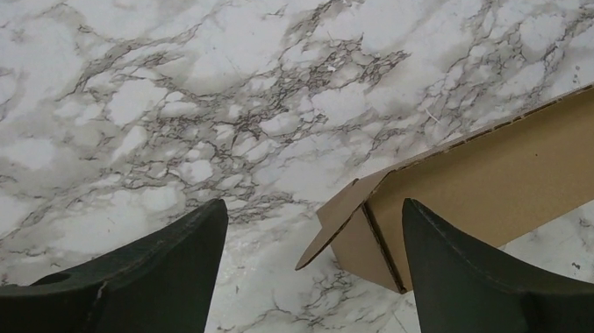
Input: Figure out the distance from the fingertips to the cardboard at (x=518, y=173). Roughly is fine.
Output: 12 cm
